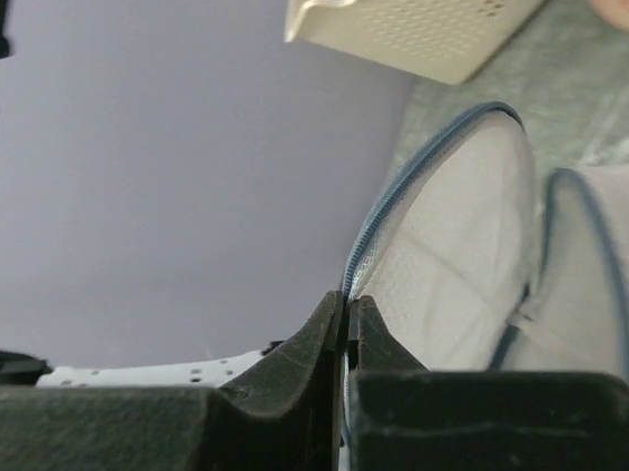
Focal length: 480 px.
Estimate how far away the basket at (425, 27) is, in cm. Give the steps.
Actual span ≈ 21.3 cm
Edges: (286, 31), (513, 31)
Span in pixels = 513 - 286 = 227 px
Distance = focal length · actual span / span in pixels = 480 · 21.3 / 227 = 45.0 cm
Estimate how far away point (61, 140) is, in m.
0.588
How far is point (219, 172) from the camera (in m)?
0.655
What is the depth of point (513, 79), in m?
0.454
